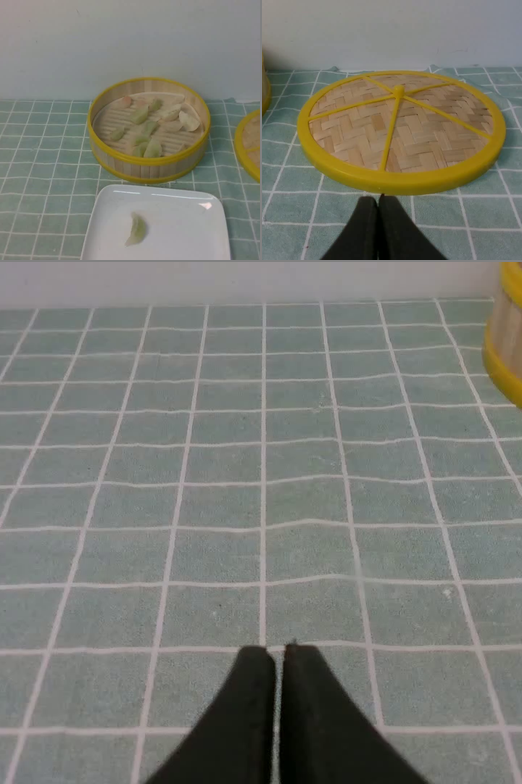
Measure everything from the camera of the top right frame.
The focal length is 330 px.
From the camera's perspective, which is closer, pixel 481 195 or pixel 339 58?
pixel 481 195

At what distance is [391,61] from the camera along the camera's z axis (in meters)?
0.551

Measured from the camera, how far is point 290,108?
43.2 centimetres

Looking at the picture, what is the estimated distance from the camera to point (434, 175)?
0.994 ft

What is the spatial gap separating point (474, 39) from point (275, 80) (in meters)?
0.321

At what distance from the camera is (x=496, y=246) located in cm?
26.8

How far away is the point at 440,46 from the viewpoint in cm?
54.3

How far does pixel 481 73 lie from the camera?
538mm

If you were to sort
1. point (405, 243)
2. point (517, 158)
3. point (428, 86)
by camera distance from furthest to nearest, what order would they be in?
1. point (428, 86)
2. point (517, 158)
3. point (405, 243)

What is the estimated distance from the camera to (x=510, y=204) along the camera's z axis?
0.303 metres

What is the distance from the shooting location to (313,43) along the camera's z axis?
521 mm

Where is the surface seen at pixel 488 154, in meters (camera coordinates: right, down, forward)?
(0.093, 0.024, 0.330)

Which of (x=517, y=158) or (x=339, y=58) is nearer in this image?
(x=517, y=158)

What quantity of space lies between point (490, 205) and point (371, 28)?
1.094 ft

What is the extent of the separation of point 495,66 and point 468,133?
24.7 cm

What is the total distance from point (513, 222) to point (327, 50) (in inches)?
15.00

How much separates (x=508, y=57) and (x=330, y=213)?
0.414 metres

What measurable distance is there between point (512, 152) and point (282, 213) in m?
0.243

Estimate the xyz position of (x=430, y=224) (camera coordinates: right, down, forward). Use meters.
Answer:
(0.032, 0.080, 0.279)

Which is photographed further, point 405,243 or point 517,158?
point 517,158

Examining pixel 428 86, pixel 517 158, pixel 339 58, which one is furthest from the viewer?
pixel 339 58

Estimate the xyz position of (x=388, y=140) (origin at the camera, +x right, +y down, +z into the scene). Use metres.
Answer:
(-0.004, 0.011, 0.344)

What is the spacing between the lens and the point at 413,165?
0.313 metres
